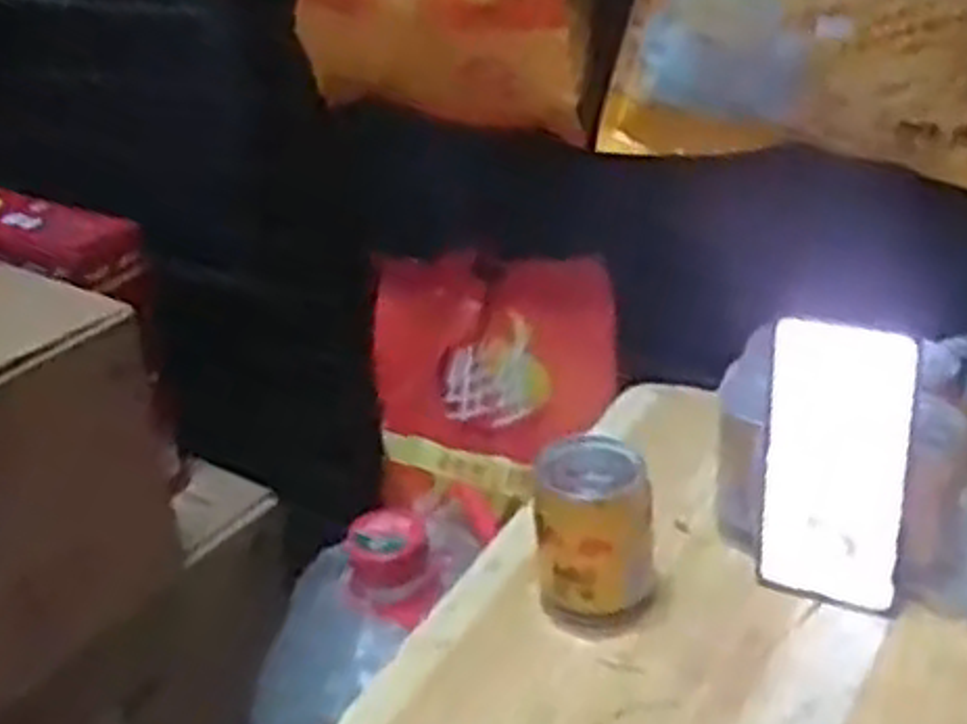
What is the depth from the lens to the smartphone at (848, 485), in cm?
69.1
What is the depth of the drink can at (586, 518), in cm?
70.3
